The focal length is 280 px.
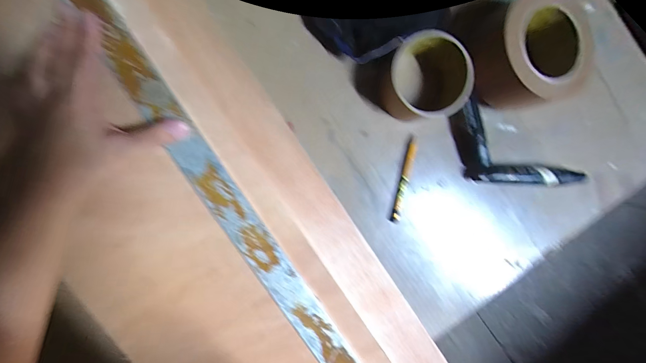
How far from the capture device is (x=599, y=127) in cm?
35.8

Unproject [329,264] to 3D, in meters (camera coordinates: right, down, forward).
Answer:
(0.007, 0.094, 0.313)

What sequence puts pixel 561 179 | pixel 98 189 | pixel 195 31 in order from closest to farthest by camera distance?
1. pixel 98 189
2. pixel 195 31
3. pixel 561 179

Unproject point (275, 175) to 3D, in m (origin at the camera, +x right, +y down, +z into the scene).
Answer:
(-0.051, -0.007, 0.303)

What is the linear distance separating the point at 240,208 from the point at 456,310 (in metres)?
0.293

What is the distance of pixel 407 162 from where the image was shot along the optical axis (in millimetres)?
327

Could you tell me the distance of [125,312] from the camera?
0.294 m

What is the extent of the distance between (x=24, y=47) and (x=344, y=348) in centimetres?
44.6

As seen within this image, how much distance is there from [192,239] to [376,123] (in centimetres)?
23.7

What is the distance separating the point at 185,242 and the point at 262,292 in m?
0.099

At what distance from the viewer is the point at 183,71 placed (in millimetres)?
287

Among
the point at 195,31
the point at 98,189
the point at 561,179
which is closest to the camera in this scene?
the point at 98,189

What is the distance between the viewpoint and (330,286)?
315 mm

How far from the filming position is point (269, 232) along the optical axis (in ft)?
0.987

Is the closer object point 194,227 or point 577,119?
point 194,227

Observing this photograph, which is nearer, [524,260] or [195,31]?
[195,31]

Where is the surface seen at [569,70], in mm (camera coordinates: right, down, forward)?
(251, -114, 284)

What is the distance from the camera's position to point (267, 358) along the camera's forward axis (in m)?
0.316

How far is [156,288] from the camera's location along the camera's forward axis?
0.295 m

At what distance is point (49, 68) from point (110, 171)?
0.111m

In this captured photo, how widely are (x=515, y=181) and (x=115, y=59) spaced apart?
0.443 m

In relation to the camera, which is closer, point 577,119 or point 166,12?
point 166,12

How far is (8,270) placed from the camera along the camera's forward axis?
0.723 ft
